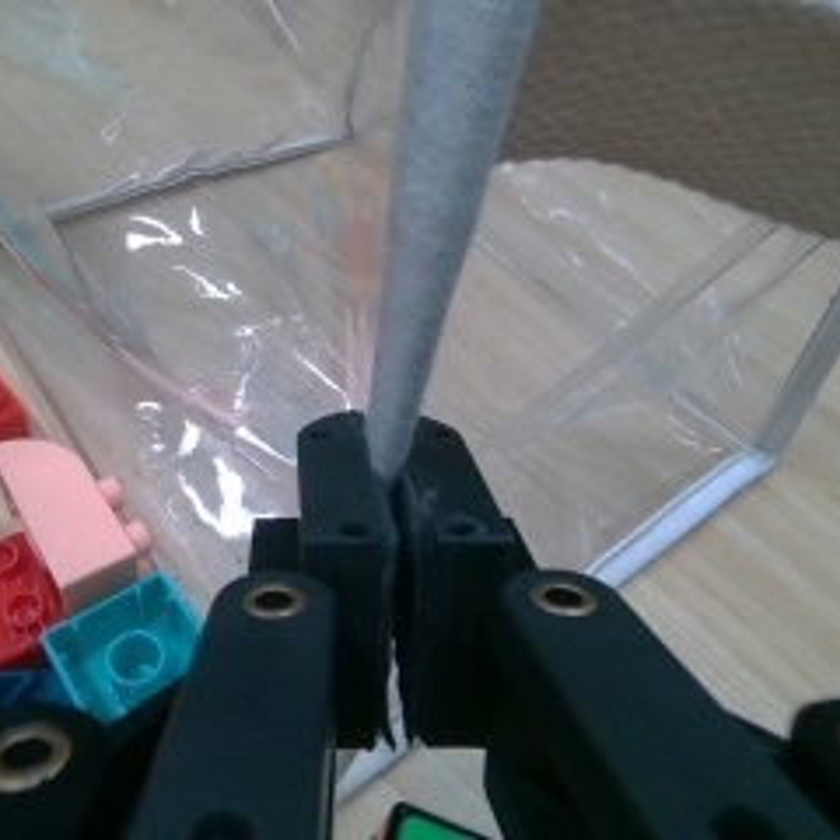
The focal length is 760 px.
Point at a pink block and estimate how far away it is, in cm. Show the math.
Location: (85, 544)
Edges: (29, 533), (117, 484)
Size in the image = √((117 − 29)² + (533 − 484)²) = 101 px
True size ≈ 2.5 cm
Distance from the camera = focal length × true size / size in the image = 760 × 2.5 / 101 = 18.8 cm
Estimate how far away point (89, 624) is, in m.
0.17
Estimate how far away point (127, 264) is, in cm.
29.9
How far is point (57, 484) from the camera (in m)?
0.19
